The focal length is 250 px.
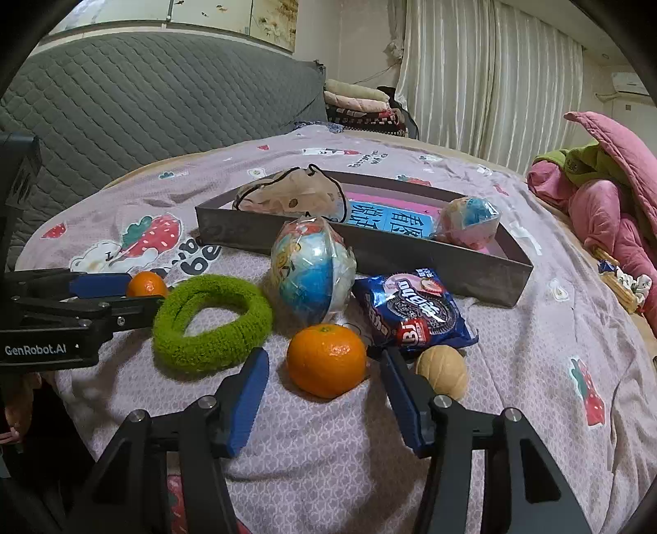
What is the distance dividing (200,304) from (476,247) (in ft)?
0.753

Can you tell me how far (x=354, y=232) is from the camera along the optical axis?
0.579 feet

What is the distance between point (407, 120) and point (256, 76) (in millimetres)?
1811

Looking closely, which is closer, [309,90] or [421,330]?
[421,330]

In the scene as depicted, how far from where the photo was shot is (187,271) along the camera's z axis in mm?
190

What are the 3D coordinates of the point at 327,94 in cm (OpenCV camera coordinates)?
(0.6, -149.7, 153.5)

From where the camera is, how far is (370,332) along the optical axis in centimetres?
14.7

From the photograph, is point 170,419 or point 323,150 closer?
point 170,419

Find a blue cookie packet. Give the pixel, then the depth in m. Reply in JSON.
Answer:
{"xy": [410, 312], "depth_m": 0.129}

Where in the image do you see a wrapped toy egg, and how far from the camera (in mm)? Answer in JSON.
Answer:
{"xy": [314, 271], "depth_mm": 133}

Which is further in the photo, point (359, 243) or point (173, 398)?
point (359, 243)

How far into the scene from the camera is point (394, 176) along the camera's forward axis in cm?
49.0

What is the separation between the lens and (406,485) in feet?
0.249

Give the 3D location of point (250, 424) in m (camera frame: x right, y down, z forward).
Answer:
(-0.028, 0.051, 0.082)

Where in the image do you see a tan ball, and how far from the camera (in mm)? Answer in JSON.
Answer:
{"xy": [443, 371], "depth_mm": 102}

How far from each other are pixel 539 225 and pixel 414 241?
0.423m

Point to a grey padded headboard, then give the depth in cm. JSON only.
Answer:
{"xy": [143, 115], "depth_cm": 47.9}

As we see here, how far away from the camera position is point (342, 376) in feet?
0.356

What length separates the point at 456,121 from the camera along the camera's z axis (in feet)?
6.431

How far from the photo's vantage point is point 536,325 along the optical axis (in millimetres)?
133

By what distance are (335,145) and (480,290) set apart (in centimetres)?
72.6
